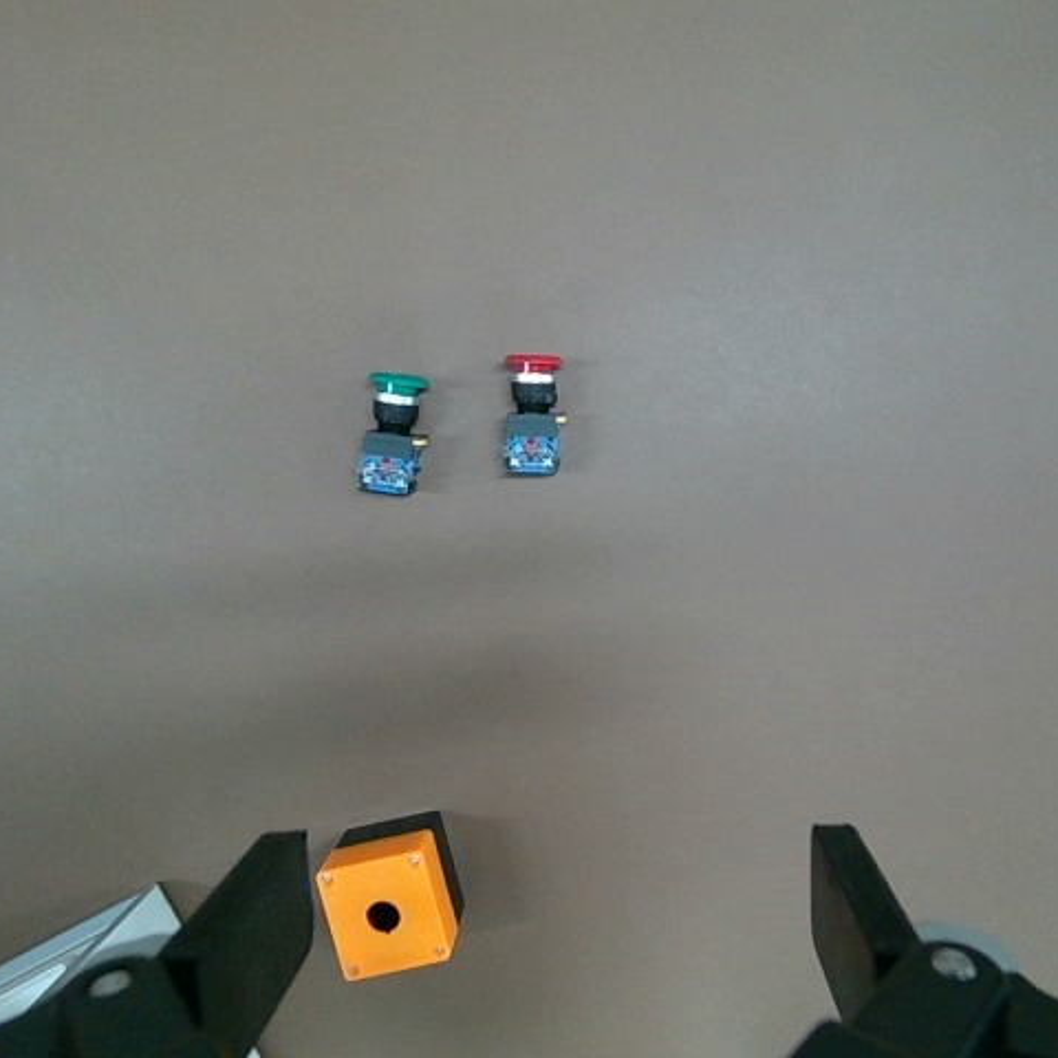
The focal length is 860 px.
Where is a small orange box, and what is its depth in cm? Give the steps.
Location: (389, 895)
Edges: (374, 831), (405, 971)
Size in pixels = √((405 − 374)² + (971 − 831)²) = 143 px
Real size ≈ 9.3 cm
Depth = focal length × real size / size in pixels = 860 × 9.3 / 143 = 55.9 cm
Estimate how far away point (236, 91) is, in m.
0.554
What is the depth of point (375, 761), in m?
0.609
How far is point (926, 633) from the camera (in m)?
0.600
